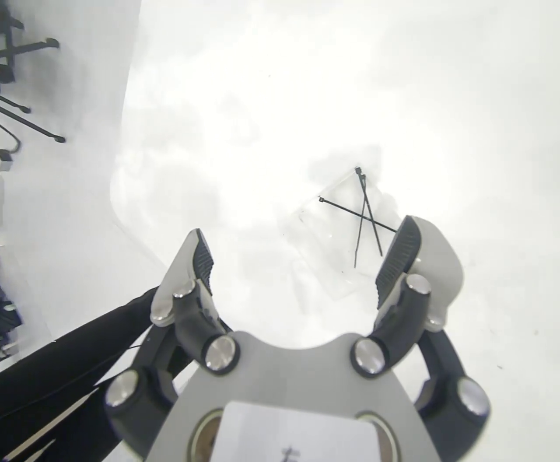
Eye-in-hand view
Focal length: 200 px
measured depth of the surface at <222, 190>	252 millimetres
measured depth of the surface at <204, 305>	83 millimetres
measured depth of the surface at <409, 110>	163 millimetres
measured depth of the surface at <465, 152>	155 millimetres
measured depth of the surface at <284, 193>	221 millimetres
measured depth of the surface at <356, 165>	186 millimetres
